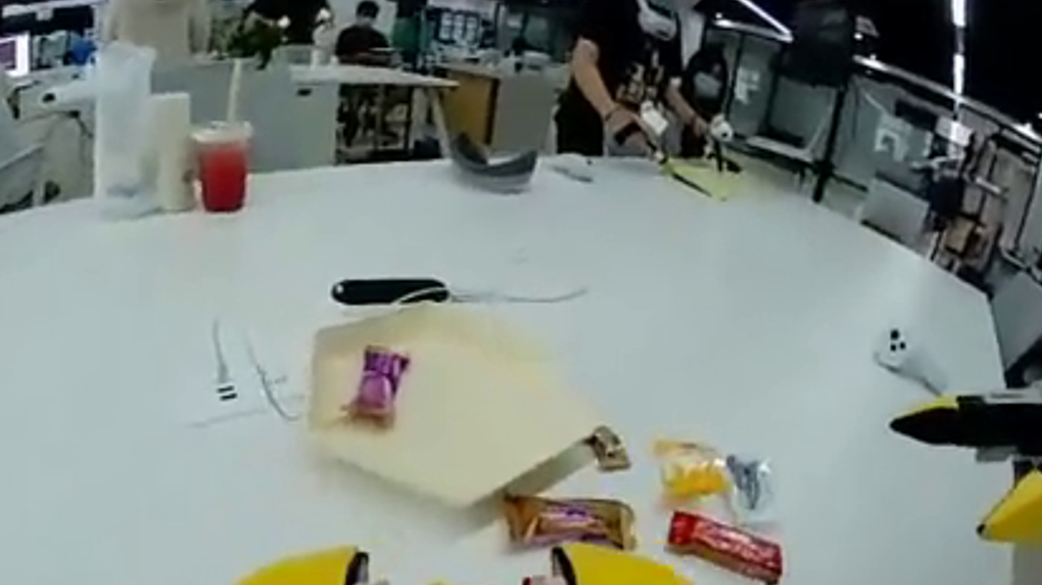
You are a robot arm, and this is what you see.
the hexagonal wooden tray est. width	0.203 meters
